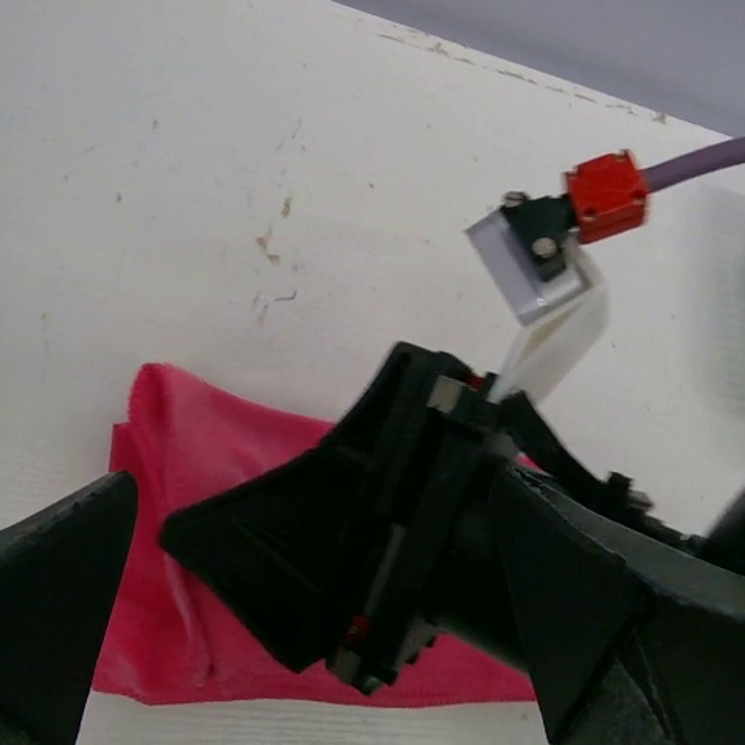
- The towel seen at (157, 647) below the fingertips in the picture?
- yes
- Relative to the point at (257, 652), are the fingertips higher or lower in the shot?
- higher
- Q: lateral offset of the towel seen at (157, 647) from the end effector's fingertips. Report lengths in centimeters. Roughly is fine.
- 9 cm to the left
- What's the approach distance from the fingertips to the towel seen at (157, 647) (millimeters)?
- 19 mm
